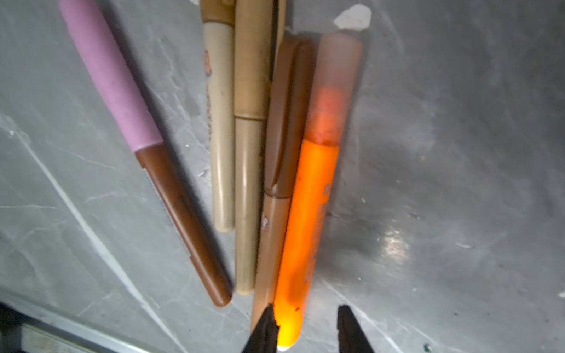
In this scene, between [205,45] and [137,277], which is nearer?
[205,45]

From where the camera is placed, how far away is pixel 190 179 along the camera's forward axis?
0.118 metres

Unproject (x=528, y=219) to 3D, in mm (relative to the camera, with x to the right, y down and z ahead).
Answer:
(104, 17, 91)

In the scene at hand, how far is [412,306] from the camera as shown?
111 mm

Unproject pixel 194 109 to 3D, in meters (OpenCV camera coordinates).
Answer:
(-0.038, -0.027, 0.109)

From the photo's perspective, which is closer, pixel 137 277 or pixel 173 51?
pixel 173 51

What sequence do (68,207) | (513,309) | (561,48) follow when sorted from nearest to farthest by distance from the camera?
(561,48)
(513,309)
(68,207)

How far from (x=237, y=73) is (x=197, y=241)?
7.2 centimetres

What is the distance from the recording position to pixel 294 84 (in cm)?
8.5

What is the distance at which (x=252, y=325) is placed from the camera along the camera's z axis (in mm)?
124

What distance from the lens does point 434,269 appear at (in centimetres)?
10.4

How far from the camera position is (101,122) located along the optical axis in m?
0.121

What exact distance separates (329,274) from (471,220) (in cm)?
6.8

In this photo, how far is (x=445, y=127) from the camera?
90 millimetres

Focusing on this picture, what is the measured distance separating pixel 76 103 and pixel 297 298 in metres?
0.133

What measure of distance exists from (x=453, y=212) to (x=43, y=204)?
8.10 inches

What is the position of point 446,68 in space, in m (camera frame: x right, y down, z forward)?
(0.062, -0.038, 0.085)

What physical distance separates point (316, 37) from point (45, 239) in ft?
0.577

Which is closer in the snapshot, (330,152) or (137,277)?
(330,152)

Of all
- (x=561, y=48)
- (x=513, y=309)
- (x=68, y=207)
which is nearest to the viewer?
(x=561, y=48)

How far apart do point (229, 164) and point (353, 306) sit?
0.295 feet

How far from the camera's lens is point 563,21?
7.4cm

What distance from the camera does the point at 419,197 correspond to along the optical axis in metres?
0.098
